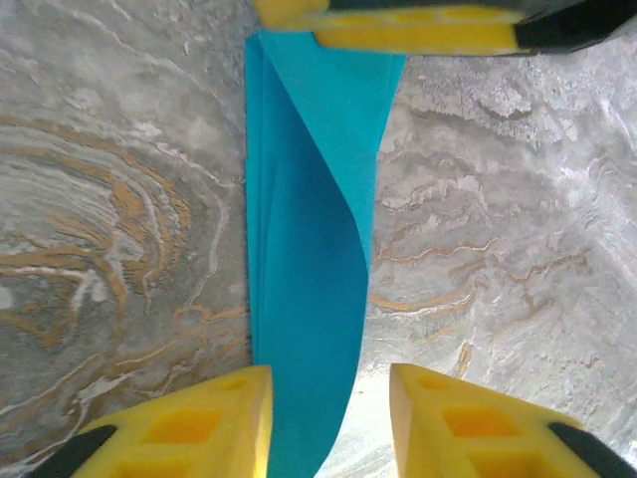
Of the surface at (589,209) and the blue paper at pixel (309,249), which lies nearer to the camera? -> The blue paper at pixel (309,249), it seems.
What's the camera's distance to the surface at (46,148) in cm? No need to be exact. -> About 9 centimeters.
Depth reading at the surface at (196,74) in cm? No need to be exact. -> 11 centimeters, roughly.
Tell me if the surface at (293,142) is nearer to the camera than 30 centimeters. Yes or no? -> Yes
